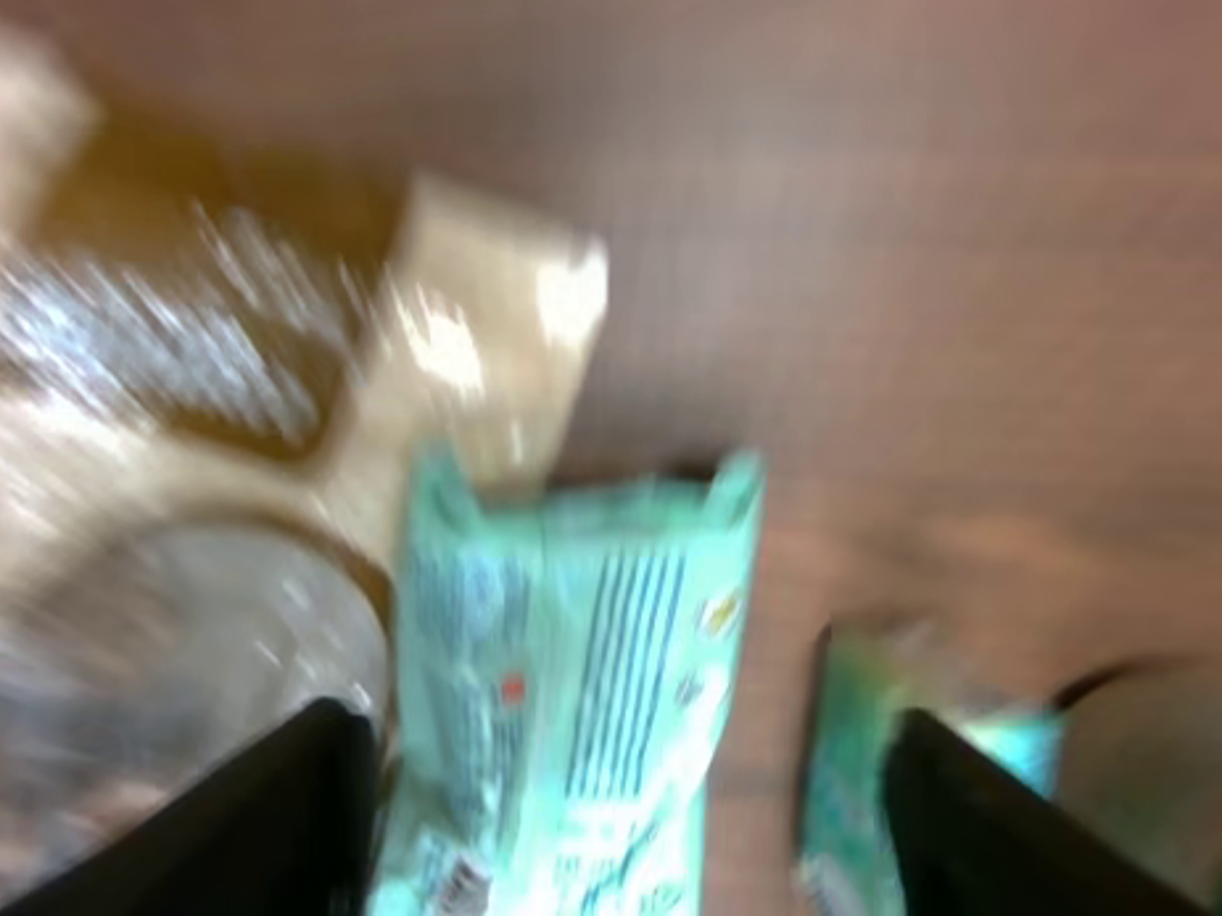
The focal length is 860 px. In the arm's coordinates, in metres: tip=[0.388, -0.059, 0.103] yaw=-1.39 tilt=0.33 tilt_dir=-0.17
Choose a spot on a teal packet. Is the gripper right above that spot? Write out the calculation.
Teal packet: pixel (571, 595)
Going straight down, the gripper lands at: (572, 558)
Error right in the picture ≈ 0.001 m
Error up in the picture ≈ -0.008 m
Picture right, in the arm's axes = (cos(yaw), sin(yaw)) = (cos(-1.39), sin(-1.39)) = (0.180, -0.984)
Picture up, in the arm's axes = (-sin(yaw), cos(yaw)) = (0.984, 0.180)
Move = error right * picture right + error up * picture up = 0.001 * (0.180, -0.984) + (-0.008) * (0.984, 0.180) = (-0.008, -0.002) m
Goal = tip + move = (0.388, -0.059) + (-0.008, -0.002) = (0.380, -0.061) m
Distance to move = sqrt((-0.008)^2 + (-0.002)^2) = 0.008 m
Lined up (within 0.02 m)? 0.008 < 0.02, so yes
